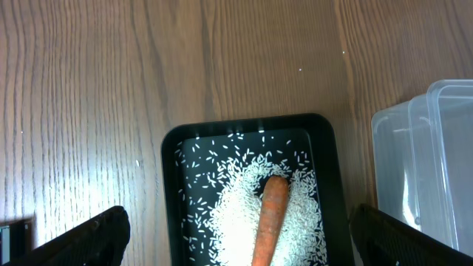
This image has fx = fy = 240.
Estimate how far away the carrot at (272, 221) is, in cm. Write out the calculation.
Actual span ≈ 2.6 cm
Endpoints: (259, 220), (282, 223)
Span in pixels = sqrt((282 - 259)^2 + (223 - 220)^2) = 23 px
Depth = focal length * actual span / span in pixels = 240 * 2.6 / 23 = 27.1 cm
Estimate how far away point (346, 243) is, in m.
0.266
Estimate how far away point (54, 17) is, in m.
0.272
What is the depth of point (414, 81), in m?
0.350
